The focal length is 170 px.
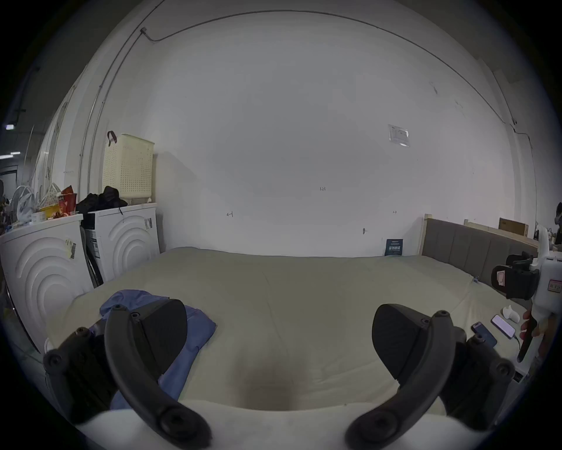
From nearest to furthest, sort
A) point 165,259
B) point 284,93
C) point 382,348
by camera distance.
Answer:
point 382,348 < point 165,259 < point 284,93

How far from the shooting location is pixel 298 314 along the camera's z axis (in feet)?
1.691

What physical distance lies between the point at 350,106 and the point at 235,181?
1071mm

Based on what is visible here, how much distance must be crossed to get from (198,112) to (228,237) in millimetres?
1058

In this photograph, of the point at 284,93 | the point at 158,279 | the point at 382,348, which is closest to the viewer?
the point at 382,348

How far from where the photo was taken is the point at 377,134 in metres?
1.032

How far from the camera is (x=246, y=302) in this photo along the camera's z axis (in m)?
0.570

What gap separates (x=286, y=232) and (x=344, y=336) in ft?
2.722

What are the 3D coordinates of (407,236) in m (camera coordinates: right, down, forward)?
(1.070, 0.092, 1.143)

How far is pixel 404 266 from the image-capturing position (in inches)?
34.40

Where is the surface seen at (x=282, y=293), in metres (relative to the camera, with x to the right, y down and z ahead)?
(0.006, 0.279, 0.653)

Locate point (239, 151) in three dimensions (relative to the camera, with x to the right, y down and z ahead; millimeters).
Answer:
(-299, -535, 1090)

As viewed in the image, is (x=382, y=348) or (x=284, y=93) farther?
(x=284, y=93)

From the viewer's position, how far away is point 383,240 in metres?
1.156

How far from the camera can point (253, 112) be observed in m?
1.039

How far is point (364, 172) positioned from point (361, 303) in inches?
36.29

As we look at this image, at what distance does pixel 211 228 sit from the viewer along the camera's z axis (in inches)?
46.58

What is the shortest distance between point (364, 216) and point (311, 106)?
91.9 centimetres

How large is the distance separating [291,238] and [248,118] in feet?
3.091

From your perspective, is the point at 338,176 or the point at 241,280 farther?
the point at 338,176

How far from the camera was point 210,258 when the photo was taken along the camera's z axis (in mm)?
991

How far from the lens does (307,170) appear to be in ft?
3.611

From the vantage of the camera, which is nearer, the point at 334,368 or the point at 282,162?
the point at 334,368
